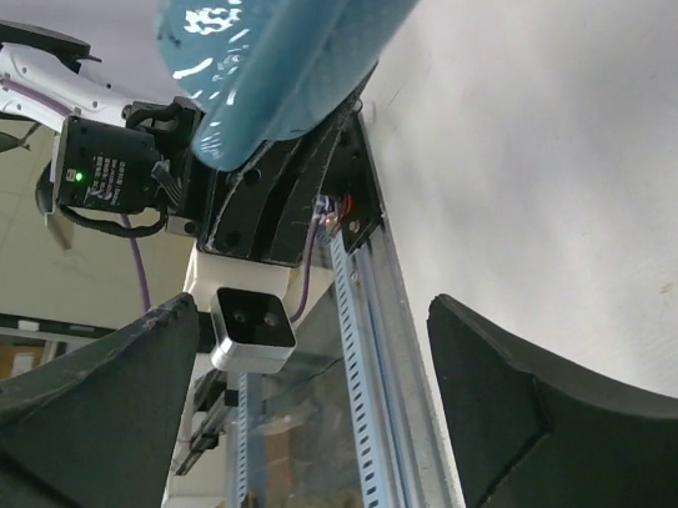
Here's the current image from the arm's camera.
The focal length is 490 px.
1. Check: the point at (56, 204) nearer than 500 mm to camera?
Yes
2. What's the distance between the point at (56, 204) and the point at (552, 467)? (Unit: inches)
11.7 in
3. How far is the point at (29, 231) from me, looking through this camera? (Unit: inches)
101.3 in
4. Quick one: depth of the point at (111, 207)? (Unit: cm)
30.0 cm
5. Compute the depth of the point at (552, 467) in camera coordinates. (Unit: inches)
2.9 in
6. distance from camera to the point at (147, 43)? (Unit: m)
0.705 m
